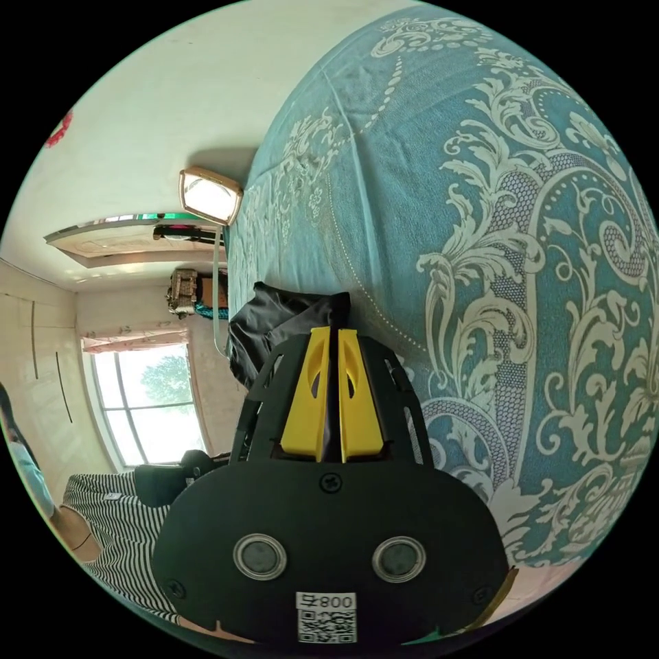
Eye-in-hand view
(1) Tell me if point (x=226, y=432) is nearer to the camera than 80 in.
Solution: No.
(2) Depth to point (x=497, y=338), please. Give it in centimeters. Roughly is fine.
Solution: Approximately 10 cm.
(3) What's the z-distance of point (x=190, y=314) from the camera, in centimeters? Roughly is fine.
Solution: Approximately 286 cm.
